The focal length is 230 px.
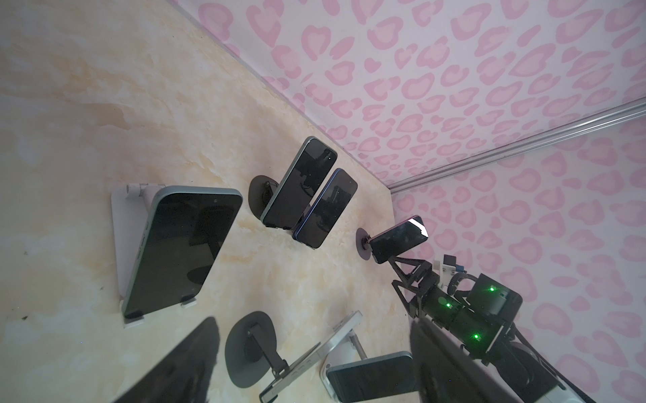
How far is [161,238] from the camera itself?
18.1cm

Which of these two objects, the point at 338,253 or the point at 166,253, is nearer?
the point at 166,253

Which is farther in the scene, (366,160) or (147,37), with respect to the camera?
(366,160)

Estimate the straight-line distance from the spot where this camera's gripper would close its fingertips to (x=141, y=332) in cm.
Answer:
23.9

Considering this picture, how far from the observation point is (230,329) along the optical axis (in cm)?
30.2

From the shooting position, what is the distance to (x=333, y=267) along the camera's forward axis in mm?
508

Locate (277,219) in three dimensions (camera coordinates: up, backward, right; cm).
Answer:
(-2.6, -35.8, -5.9)

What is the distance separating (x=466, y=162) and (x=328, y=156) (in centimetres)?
68.3

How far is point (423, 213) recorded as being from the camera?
87.3 cm

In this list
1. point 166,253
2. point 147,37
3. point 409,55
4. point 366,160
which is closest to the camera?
point 166,253

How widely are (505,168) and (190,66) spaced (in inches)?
36.03

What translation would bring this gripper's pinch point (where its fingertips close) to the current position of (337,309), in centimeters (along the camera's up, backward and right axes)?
(-16.5, -38.8, 5.0)

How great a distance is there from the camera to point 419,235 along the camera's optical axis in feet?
1.865

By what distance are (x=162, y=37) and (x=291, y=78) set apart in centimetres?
25.3

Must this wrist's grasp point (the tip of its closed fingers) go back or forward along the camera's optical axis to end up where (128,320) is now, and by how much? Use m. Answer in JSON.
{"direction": "forward", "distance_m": 0.121}

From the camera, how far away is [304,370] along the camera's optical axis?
0.722ft

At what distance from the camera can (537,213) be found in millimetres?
663

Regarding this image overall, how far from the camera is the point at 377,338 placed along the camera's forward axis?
57.2 centimetres

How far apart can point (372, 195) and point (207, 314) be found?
0.612 metres

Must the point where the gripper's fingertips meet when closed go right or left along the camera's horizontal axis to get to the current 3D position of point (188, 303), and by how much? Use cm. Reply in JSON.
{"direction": "left", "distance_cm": 14.1}

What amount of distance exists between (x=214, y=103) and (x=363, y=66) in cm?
32.3

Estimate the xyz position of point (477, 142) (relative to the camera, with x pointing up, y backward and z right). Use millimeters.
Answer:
(178, -724, 526)

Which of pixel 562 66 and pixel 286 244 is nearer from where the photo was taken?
pixel 286 244

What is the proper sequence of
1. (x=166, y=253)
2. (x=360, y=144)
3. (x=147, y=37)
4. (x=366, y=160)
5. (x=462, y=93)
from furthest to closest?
(x=366, y=160)
(x=360, y=144)
(x=462, y=93)
(x=147, y=37)
(x=166, y=253)

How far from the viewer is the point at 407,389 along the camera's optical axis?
354 millimetres

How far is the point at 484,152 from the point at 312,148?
73.6cm

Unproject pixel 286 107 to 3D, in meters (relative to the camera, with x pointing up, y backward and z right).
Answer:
(0.203, -0.520, -0.065)
